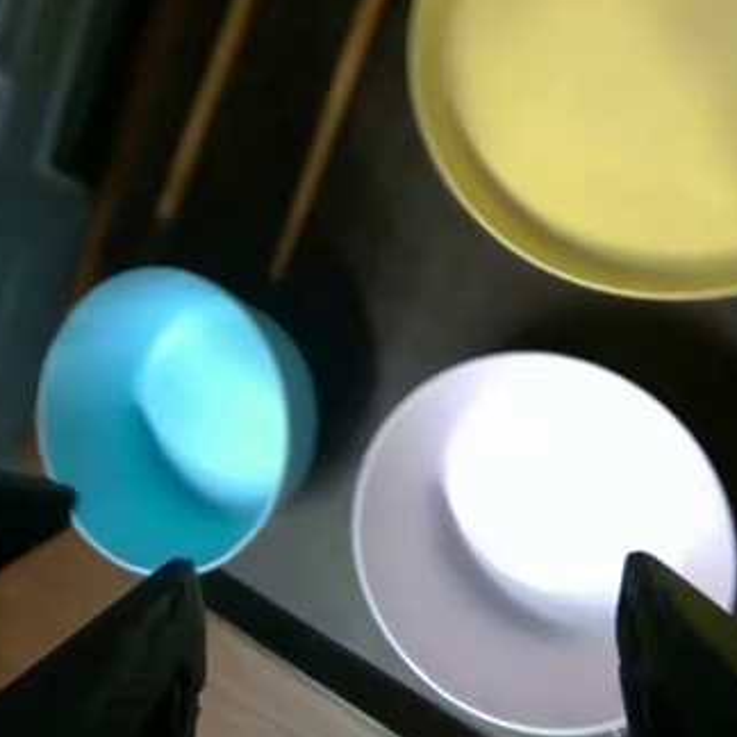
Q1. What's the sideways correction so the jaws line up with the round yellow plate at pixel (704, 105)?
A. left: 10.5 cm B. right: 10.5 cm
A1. B

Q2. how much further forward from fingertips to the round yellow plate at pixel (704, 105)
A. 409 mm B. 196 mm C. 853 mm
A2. B

